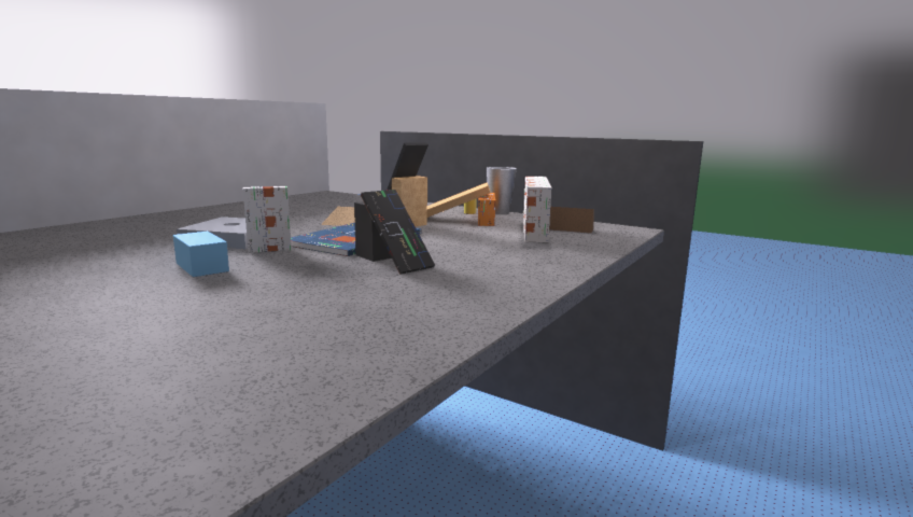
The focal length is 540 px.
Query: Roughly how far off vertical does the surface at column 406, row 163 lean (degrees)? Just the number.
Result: 30
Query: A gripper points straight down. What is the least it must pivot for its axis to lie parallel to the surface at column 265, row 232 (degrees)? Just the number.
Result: 0
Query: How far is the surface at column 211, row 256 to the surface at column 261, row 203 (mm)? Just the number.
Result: 167
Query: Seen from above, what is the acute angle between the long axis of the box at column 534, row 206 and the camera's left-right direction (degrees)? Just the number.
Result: 84
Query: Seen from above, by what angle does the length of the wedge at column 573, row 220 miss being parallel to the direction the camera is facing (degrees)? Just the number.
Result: 72
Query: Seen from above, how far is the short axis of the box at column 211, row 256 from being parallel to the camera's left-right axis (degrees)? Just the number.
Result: 40
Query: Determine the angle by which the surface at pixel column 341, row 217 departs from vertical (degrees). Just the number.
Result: 75
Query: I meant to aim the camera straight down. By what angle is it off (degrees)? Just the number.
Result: 76
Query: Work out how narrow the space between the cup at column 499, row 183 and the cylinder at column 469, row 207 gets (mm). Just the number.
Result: 33
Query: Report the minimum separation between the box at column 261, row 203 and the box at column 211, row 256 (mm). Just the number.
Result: 67
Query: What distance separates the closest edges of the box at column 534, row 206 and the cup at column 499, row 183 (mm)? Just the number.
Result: 110
